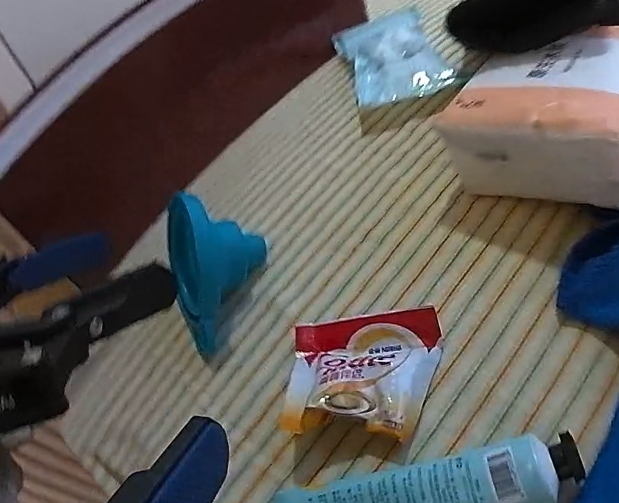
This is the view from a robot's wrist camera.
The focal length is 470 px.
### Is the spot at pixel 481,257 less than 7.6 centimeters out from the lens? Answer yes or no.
no

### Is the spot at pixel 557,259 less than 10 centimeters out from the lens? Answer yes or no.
no

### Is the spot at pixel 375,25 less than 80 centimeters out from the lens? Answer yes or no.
yes

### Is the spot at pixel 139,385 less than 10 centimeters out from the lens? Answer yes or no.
no

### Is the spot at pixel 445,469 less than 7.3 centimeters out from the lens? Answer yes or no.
no

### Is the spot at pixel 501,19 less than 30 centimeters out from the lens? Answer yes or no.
yes

